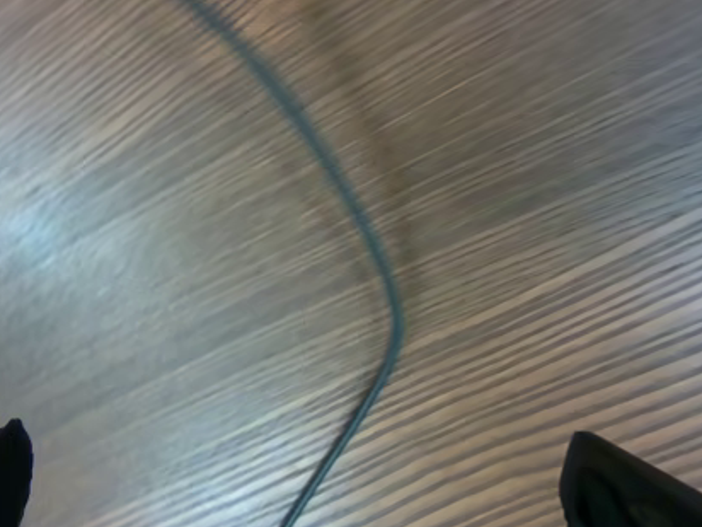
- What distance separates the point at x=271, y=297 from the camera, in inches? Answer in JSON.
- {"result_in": 8.3}
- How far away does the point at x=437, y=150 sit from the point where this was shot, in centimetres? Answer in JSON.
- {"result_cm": 19.3}
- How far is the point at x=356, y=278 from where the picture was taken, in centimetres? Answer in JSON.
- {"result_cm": 20.8}
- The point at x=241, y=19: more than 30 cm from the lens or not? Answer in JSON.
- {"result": false}
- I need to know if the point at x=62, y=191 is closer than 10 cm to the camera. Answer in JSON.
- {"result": false}
